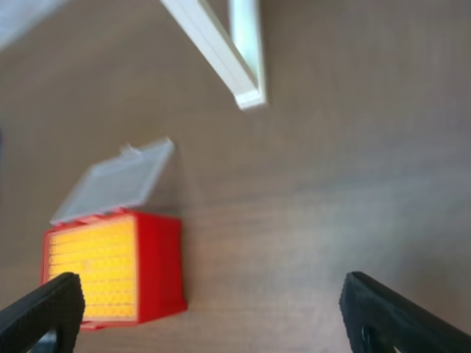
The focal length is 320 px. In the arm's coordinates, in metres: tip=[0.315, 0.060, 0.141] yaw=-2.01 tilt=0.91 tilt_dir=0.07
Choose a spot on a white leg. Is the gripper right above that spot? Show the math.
White leg: at (235, 58)
Spot straight below the gripper: (329, 273)
Offset right in the picture ≈ -0.042 m
Offset up in the picture ≈ 0.150 m
Picture right, in the arm's axes = (cos(yaw), sin(yaw)) = (cos(-2.01), sin(-2.01)) = (-0.425, -0.905)
Picture up, in the arm's axes = (-sin(yaw), cos(yaw)) = (0.905, -0.425)
Move = offset right × picture right + offset up × picture up = -0.042 × (-0.425, -0.905) + 0.150 × (0.905, -0.425) = (0.154, -0.026) m
New position = tip + move = (0.315, 0.060) + (0.154, -0.026) = (0.469, 0.034) m
Distance to move = √(0.154² + (-0.026)²) = 0.156 m
Lined up (within 0.02 m)? 0.156 ≥ 0.02, so no
